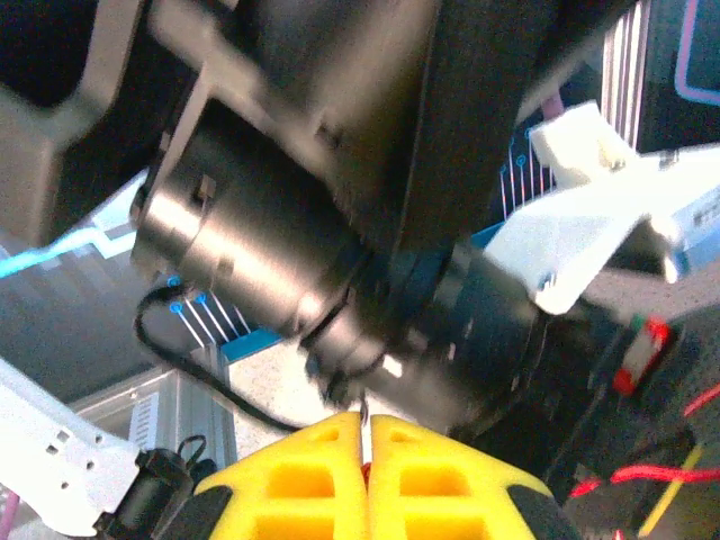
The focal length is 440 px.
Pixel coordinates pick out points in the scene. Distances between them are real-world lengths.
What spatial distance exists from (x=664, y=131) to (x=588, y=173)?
2.126 ft

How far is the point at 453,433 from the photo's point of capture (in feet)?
0.403

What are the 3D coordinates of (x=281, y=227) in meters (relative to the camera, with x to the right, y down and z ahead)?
(-0.018, -0.011, 0.101)

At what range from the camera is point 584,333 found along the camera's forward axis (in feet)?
0.378

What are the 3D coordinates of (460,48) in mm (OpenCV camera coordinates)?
(14, -32, 61)

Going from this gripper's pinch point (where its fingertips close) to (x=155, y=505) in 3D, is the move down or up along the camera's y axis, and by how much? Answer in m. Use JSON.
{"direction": "down", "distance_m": 0.146}

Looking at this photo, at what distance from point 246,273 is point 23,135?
0.165 feet

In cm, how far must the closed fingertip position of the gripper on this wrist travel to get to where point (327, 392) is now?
3.3

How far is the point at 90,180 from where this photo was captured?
0.094m

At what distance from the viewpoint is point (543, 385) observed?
0.117 meters

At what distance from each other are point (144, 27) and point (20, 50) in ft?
0.118

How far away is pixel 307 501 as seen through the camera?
61mm

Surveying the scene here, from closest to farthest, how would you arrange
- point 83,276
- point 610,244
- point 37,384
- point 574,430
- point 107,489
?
point 574,430
point 610,244
point 107,489
point 83,276
point 37,384

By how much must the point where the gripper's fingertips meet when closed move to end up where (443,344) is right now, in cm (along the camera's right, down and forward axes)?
(2.0, -1.6, 2.1)

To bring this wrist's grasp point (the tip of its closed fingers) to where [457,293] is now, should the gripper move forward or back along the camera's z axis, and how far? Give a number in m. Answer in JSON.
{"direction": "forward", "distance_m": 0.023}

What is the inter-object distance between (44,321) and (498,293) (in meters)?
0.670

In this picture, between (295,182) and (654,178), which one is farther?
(654,178)

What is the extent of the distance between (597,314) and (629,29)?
69.1 cm

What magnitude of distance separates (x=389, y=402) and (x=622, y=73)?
73.5cm

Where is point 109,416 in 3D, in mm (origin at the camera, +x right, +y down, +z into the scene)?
(-361, 204, 625)

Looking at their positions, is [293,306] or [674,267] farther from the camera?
[674,267]

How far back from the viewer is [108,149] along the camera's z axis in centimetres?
9.2

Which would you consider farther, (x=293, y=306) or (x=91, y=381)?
(x=91, y=381)

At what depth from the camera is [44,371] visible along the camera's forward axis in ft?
2.095

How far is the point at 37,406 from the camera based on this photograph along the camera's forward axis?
0.975 feet

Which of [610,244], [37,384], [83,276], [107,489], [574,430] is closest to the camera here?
[574,430]

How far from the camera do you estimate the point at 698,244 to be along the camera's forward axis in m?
0.131
